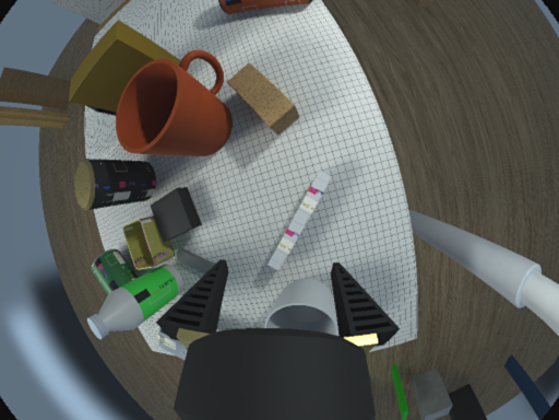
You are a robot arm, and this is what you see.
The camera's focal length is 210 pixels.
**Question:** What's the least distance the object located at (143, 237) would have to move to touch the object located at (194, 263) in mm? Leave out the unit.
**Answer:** 12

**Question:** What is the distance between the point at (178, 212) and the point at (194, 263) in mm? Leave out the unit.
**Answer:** 79

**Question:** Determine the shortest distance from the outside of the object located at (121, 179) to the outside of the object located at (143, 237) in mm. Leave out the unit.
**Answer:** 29

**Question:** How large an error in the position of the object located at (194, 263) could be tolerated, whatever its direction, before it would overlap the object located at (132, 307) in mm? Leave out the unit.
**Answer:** 26

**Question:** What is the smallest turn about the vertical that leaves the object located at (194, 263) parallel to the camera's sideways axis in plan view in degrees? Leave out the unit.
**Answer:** 16

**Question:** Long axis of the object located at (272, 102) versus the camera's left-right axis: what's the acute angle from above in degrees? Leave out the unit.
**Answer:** 50

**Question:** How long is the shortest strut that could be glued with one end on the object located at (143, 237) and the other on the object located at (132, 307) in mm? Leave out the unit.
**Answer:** 8

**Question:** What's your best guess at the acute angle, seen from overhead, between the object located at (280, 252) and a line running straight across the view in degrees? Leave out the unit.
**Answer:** 62

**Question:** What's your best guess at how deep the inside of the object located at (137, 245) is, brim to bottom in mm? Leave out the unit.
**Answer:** 46

